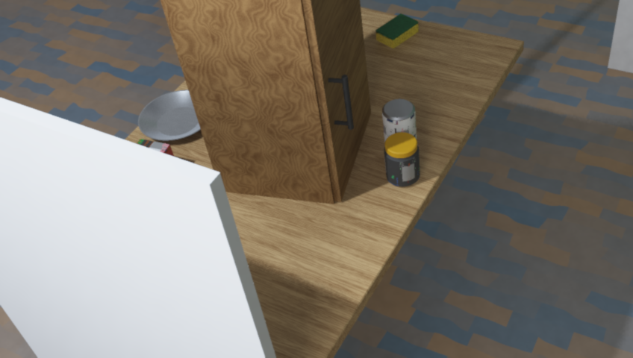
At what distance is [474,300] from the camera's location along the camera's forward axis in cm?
233.4

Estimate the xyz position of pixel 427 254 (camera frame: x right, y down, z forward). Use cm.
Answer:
(36.1, 24.6, 248.1)

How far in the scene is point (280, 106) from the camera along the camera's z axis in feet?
4.511

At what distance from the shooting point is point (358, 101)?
1582 millimetres

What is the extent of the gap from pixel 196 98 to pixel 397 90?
0.535 metres

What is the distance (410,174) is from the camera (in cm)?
151.1

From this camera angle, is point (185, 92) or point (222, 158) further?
point (185, 92)

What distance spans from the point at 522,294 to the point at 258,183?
1.132 meters

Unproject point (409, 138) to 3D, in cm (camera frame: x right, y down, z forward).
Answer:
(18.2, -8.0, 149.7)

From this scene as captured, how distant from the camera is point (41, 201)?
1087 millimetres

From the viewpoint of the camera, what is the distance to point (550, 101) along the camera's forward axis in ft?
9.620

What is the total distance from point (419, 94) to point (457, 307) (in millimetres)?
850

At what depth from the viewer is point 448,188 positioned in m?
2.677

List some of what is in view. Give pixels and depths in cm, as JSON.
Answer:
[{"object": "plate", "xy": [169, 117], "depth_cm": 178.8}, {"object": "jar", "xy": [401, 159], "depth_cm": 148.2}]

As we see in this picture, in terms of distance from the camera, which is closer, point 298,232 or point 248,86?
point 248,86

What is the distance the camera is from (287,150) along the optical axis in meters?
1.452

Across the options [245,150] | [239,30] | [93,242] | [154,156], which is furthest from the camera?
[245,150]

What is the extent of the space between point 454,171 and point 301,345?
1.551m
